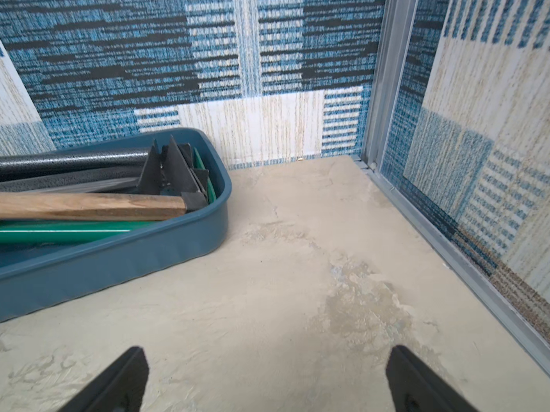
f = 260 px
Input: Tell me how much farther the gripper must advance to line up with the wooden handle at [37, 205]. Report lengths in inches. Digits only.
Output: 6.1
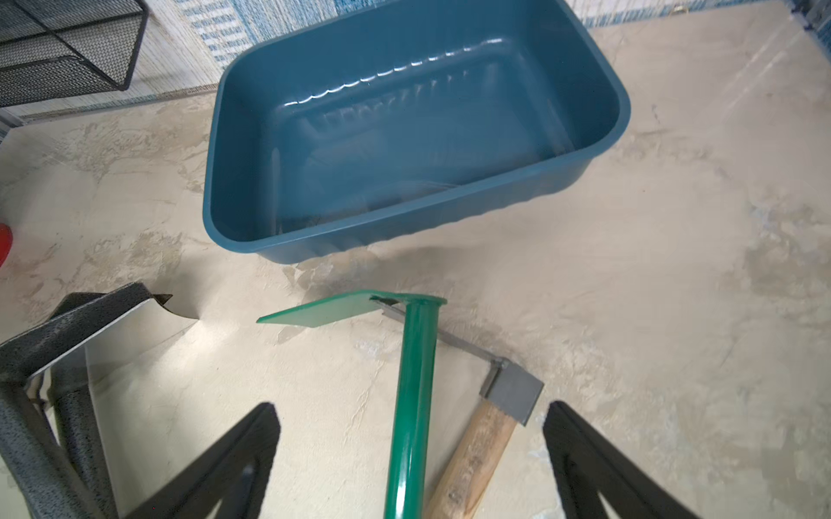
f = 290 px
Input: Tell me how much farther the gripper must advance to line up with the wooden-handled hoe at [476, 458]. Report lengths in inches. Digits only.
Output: 2.2
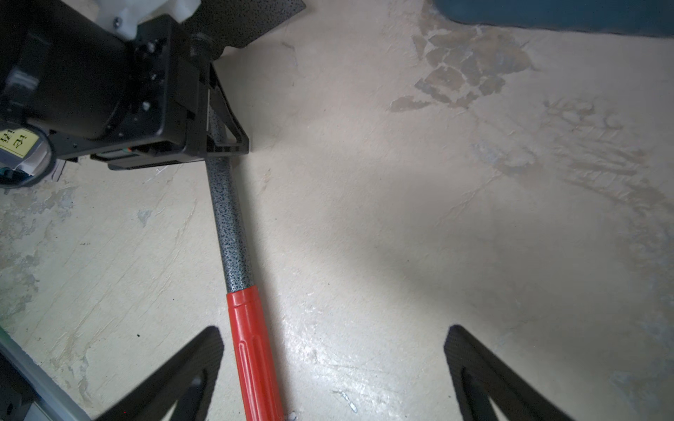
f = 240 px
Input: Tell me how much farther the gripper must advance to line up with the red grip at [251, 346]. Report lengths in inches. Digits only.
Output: 2.3
